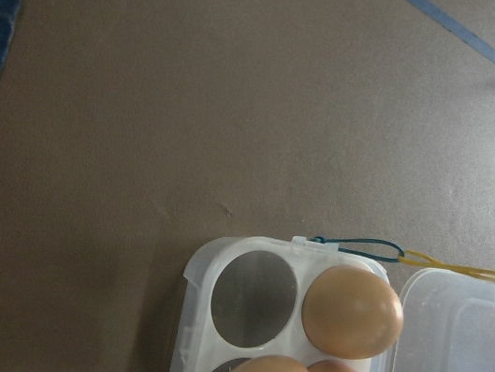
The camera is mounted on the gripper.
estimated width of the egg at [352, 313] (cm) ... 5
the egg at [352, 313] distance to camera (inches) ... 8
